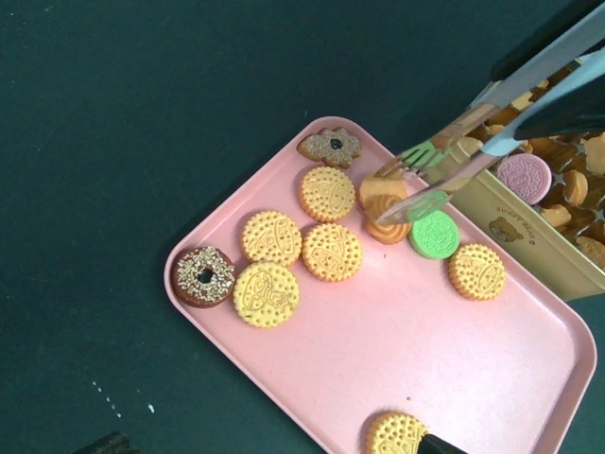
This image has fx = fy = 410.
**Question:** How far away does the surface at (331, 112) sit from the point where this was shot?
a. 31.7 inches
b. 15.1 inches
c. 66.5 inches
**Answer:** b.

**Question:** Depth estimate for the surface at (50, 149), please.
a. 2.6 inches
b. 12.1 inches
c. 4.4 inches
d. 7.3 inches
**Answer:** b.

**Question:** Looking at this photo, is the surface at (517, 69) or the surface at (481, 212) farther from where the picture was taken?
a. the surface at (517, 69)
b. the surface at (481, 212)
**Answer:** b.

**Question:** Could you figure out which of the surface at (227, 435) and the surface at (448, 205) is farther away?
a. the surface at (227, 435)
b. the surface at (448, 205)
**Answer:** b.

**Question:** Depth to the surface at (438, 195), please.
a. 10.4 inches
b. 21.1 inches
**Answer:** a.

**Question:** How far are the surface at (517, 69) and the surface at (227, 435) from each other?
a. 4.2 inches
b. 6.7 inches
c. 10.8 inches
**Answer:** c.

